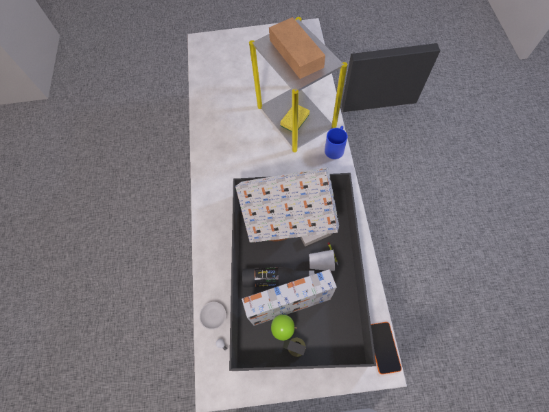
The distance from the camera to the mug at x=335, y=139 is one hundred forty centimetres.
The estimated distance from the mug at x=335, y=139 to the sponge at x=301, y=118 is sixteen centimetres.
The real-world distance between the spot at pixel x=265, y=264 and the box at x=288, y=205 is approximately twenty-six centimetres.
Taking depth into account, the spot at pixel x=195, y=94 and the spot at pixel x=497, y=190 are one hundred eighty centimetres apart.
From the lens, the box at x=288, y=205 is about one hundred eight centimetres away.
